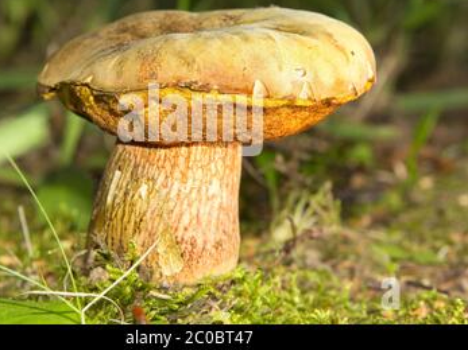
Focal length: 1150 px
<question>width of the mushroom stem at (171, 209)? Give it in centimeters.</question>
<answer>around 5.2 centimeters</answer>
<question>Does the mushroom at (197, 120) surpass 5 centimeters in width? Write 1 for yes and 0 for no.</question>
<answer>1</answer>
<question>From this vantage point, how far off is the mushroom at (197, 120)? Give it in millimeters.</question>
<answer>around 401 millimeters</answer>
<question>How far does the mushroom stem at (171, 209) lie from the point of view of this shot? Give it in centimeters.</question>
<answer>around 42.9 centimeters</answer>
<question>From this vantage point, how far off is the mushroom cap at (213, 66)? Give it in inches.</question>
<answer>around 15.0 inches</answer>
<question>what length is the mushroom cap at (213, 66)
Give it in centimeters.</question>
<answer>around 11.3 centimeters</answer>
